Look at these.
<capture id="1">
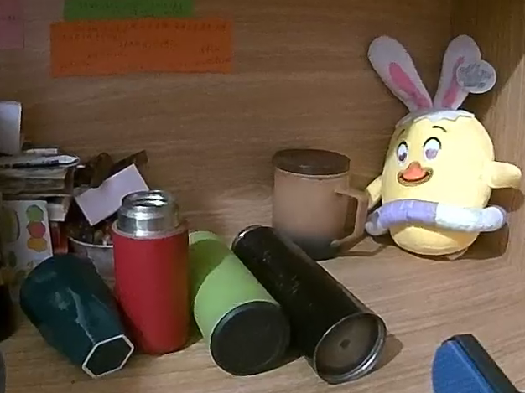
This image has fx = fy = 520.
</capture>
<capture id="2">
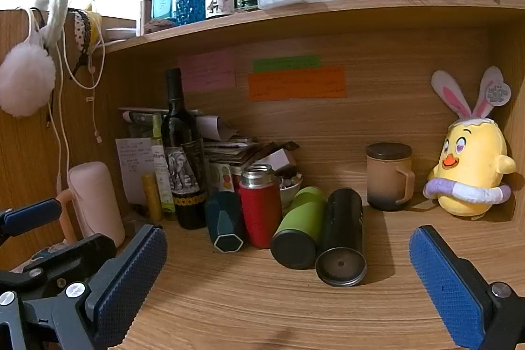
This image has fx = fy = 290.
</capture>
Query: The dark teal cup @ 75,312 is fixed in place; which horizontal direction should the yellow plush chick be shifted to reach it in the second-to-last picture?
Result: left
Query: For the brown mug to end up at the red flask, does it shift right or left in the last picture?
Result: left
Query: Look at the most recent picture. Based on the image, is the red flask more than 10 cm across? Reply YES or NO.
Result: NO
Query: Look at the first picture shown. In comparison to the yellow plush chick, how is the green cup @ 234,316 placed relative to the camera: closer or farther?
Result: closer
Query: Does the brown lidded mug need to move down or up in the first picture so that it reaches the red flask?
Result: down
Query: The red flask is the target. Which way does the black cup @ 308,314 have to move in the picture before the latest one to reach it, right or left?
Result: left
